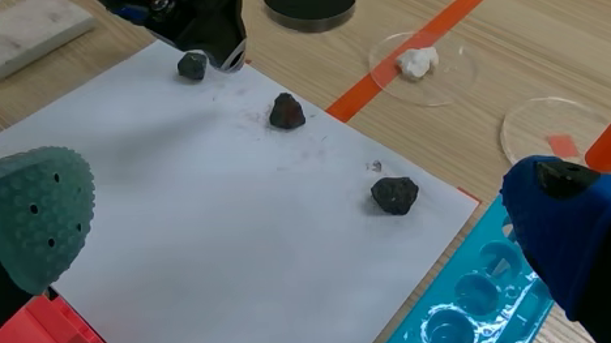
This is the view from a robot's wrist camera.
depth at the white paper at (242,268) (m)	0.307
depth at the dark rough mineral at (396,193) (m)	0.328
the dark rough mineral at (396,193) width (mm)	29
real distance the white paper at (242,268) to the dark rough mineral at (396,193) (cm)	10.6
